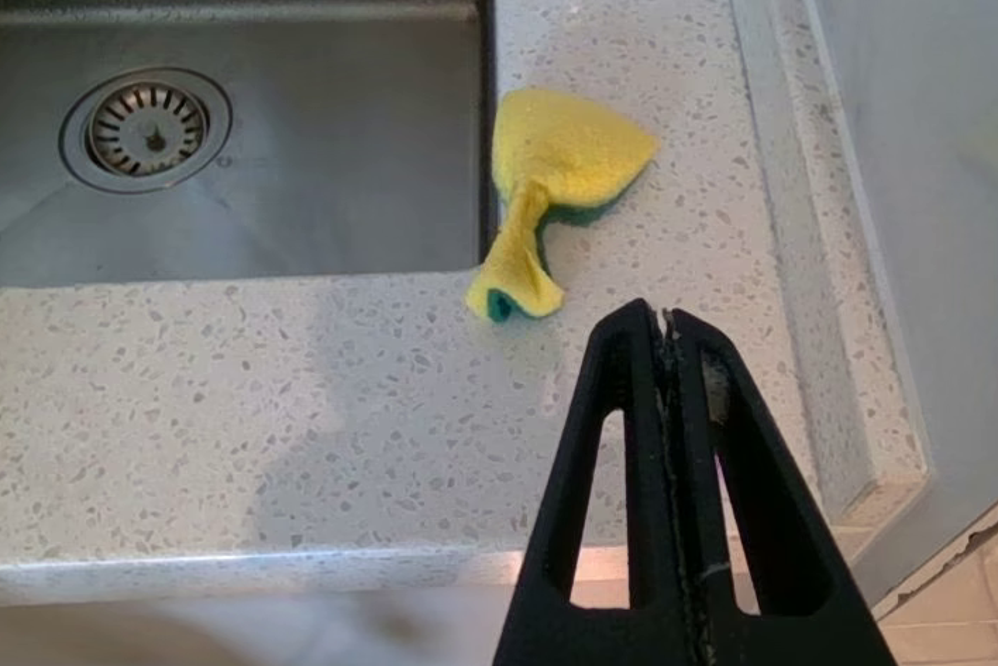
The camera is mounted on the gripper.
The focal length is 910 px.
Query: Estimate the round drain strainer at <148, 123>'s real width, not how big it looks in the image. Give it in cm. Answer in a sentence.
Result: Edge to edge, the round drain strainer at <148, 123> spans 11.4cm.
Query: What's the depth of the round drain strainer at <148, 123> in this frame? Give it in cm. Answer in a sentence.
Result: The depth of the round drain strainer at <148, 123> is 62.0cm.
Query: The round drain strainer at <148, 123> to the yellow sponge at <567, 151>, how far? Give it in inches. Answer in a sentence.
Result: The Euclidean distance from the round drain strainer at <148, 123> to the yellow sponge at <567, 151> measures 17.6in.
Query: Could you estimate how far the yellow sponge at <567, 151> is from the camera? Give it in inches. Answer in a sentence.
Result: The distance from the camera to the yellow sponge at <567, 151> is 11.7in.
